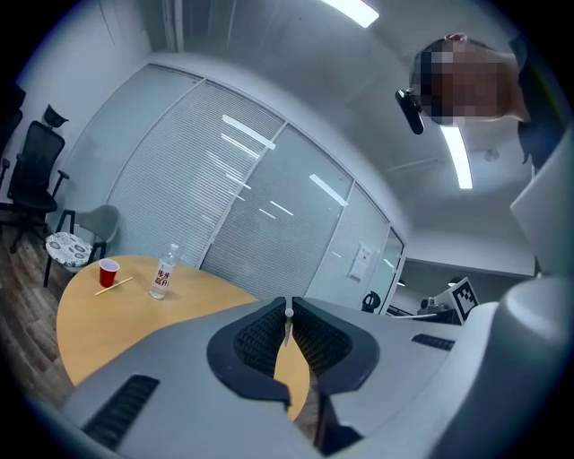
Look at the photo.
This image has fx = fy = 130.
how far past the point at (191,147) is the point at (374,117), depth-wise
Report lengths in centimetres. 42
Give the 3D distance separating the point at (374,117) and the point at (249,277). Report lengths in centimetres. 253
What is the Euclidean distance between the point at (191,147) and the point at (317,182) in centimetres? 127
I want to know how far the point at (378,134) is from the point at (393,272). Report lengths in centimetres. 249
